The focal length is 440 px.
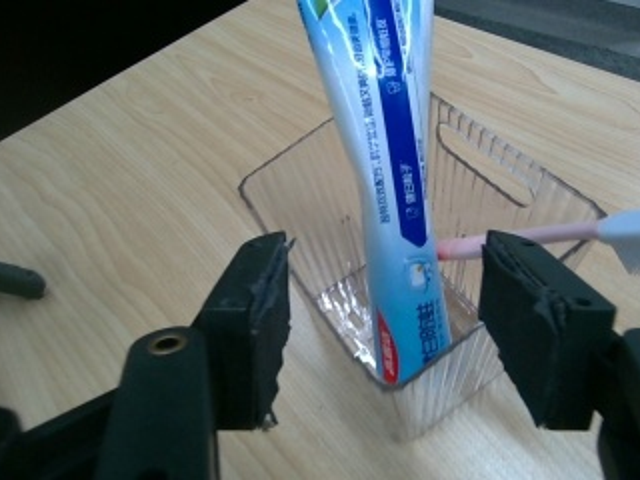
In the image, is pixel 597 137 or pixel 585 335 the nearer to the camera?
pixel 585 335

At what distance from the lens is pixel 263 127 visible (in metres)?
0.38

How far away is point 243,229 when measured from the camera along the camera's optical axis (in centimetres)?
31.3

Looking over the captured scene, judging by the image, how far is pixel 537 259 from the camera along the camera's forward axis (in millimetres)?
85

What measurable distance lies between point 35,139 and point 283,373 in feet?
1.19

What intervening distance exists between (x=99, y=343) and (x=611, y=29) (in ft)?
5.29

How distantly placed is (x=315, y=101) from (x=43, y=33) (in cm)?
43.0

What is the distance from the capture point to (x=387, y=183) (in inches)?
6.54

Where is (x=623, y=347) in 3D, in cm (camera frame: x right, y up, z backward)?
(4.7, -1.7, -6.4)

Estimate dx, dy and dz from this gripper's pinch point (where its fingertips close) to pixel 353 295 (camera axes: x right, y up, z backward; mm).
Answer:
(4, -27, -151)

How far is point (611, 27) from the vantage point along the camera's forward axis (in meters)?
1.28

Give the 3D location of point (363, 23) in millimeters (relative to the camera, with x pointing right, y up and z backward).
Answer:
(16, 81, -160)

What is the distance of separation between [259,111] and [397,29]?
24.8 cm

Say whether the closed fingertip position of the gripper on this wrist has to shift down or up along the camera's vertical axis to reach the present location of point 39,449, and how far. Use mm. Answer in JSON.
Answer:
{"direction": "down", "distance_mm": 21}

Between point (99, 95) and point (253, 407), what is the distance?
477mm

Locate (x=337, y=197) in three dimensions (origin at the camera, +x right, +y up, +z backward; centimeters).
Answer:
(0.9, 2.2, -22.0)

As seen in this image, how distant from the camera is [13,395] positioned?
0.27 m

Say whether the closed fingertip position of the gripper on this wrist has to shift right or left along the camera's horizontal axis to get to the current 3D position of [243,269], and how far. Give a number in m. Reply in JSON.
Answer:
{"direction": "left", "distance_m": 0.031}

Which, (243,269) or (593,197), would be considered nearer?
(243,269)

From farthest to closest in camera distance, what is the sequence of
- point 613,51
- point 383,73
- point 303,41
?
point 613,51
point 303,41
point 383,73

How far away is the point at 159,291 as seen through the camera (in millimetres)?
297

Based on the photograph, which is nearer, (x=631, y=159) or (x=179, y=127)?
(x=631, y=159)

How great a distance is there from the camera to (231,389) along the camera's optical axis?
7.5 cm

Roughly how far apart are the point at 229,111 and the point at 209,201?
0.353ft

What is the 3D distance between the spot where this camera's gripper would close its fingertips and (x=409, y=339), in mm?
79

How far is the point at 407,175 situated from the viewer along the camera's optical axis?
0.17 metres

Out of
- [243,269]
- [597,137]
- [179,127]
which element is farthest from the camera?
[179,127]
